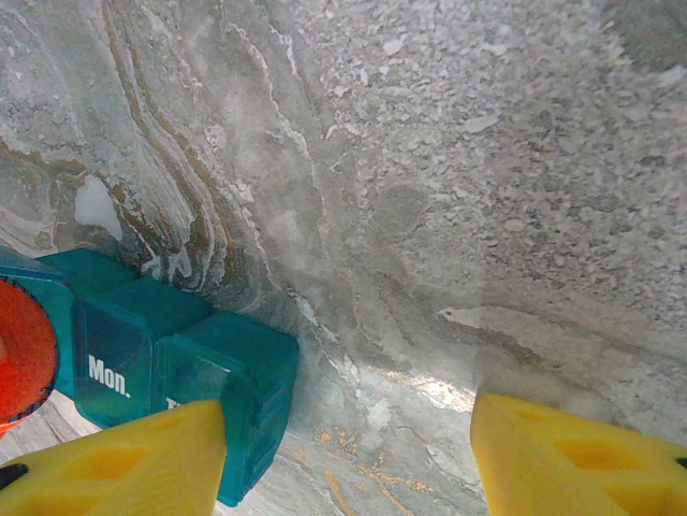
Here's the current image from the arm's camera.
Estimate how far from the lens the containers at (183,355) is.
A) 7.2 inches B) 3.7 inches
B) 3.7 inches
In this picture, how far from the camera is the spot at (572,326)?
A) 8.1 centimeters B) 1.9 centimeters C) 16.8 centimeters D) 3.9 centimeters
A) 8.1 centimeters
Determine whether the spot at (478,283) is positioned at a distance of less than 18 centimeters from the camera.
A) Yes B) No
A) Yes
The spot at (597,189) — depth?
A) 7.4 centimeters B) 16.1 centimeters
A) 7.4 centimeters
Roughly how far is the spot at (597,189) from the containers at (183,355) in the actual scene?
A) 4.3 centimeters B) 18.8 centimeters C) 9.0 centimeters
C) 9.0 centimeters
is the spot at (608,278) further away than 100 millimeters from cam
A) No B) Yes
A) No
